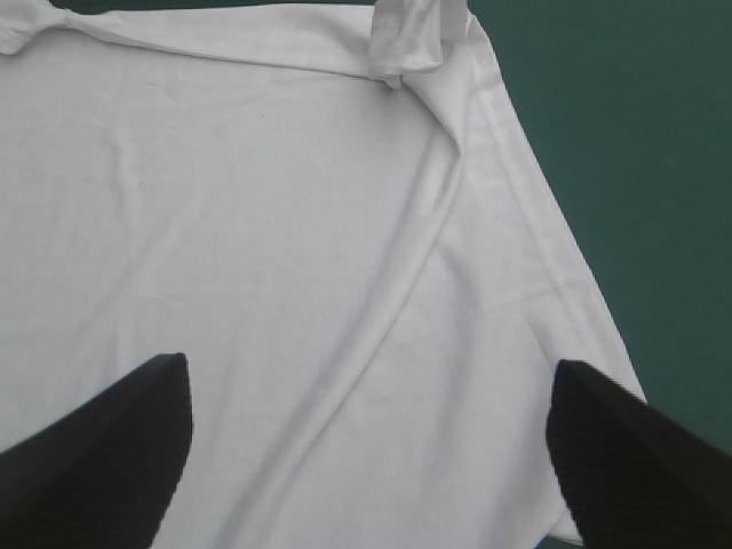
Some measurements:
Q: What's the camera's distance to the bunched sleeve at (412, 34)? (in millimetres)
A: around 379 millimetres
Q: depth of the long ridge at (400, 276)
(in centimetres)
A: around 39.7 centimetres
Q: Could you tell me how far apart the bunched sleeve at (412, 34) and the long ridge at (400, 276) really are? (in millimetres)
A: around 163 millimetres
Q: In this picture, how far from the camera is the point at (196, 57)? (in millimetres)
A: around 473 millimetres
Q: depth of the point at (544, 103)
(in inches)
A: around 16.6 inches
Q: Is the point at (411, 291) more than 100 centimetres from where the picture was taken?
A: no
